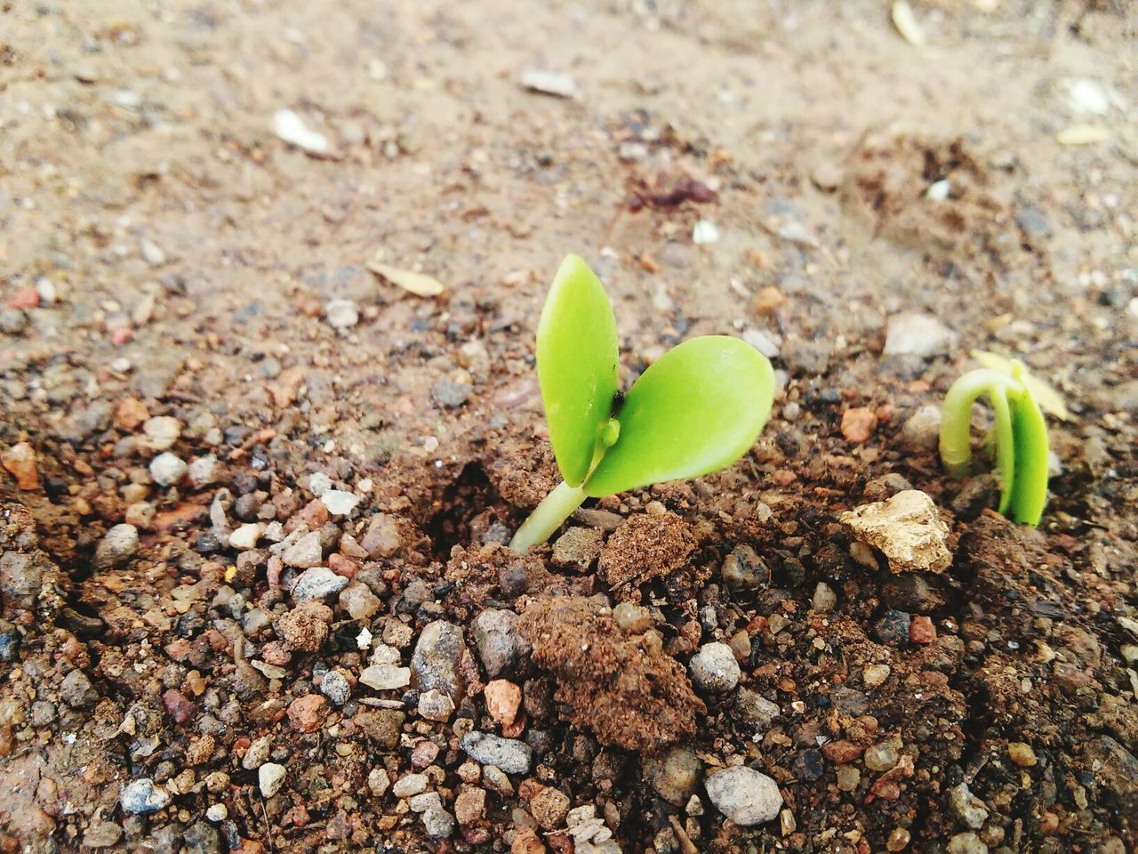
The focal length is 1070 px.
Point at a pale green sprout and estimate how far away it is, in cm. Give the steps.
Location: (651, 413)
Edges: (541, 401), (769, 406)
Size in pixels = √((769 - 541)² + (406 - 401)²) = 228 px
Physical size ≈ 2.7 cm
Distance = focal length · physical size / size in pixels = 1070 · 2.7 / 228 = 12.7 cm
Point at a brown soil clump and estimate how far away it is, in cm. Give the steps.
Location: (610, 674)
Edges: (528, 606), (690, 736)
Size in pixels = √((690 - 528)² + (736 - 606)²) = 208 px
Physical size ≈ 2.6 cm
Distance = focal length · physical size / size in pixels = 1070 · 2.6 / 208 = 13.4 cm
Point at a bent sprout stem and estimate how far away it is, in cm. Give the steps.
Location: (1004, 435)
Edges: (974, 370), (1037, 524)
Size in pixels = √((1037 - 974)² + (524 - 370)²) = 166 px
Physical size ≈ 2.3 cm
Distance = focal length · physical size / size in pixels = 1070 · 2.3 / 166 = 14.8 cm
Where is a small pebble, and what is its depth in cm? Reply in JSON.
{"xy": [744, 795], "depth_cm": 13.0}
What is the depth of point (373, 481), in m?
0.160
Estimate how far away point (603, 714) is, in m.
0.133
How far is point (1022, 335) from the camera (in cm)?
18.7
